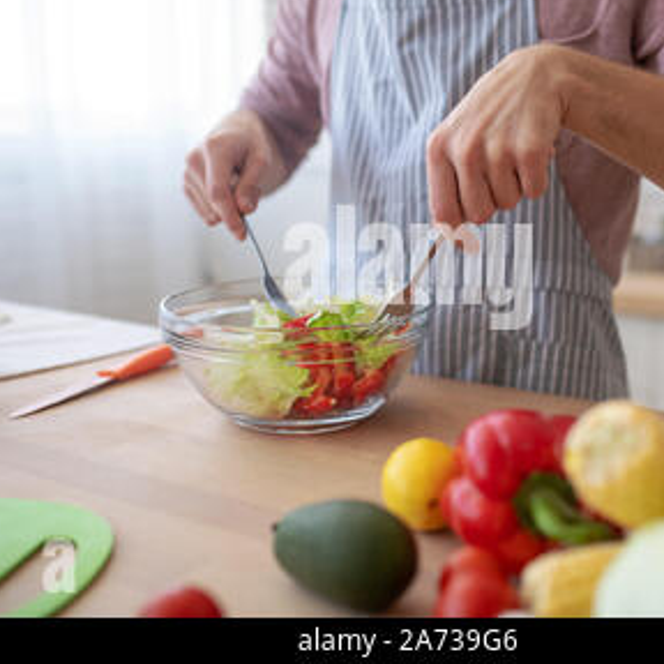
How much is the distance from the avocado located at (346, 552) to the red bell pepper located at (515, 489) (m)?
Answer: The distance of the avocado located at (346, 552) from the red bell pepper located at (515, 489) is about 0.113 m.
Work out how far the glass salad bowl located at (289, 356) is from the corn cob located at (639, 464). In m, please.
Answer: The glass salad bowl located at (289, 356) and the corn cob located at (639, 464) are 0.471 m apart.
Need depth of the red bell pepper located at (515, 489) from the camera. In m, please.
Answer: The z-distance from the camera to the red bell pepper located at (515, 489) is 0.784 m.
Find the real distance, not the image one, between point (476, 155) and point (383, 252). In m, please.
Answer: The distance separating point (476, 155) and point (383, 252) is roughly 0.528 m.
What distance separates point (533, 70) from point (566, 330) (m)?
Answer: From point (533, 70) to point (566, 330) it is 0.459 m.
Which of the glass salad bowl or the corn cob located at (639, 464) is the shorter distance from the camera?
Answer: Between the glass salad bowl and the corn cob located at (639, 464), the one closer to the camera is the corn cob.
